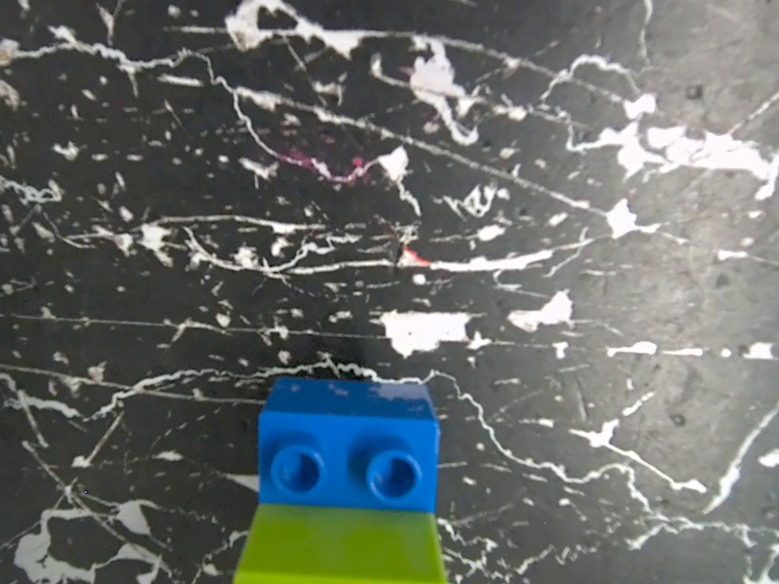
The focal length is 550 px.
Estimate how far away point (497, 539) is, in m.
0.14
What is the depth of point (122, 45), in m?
0.12
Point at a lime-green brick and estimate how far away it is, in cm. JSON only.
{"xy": [338, 581], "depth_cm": 8.0}
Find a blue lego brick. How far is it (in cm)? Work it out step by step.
Position in the image: (350, 439)
Edges: (259, 442), (438, 449)
Span in the image = √((438 - 259)² + (449 - 442)²) = 179 px
Physical span ≈ 3.2 cm
Depth = focal length · physical span / span in the image = 550 · 3.2 / 179 = 9.8 cm
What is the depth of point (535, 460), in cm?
13.3
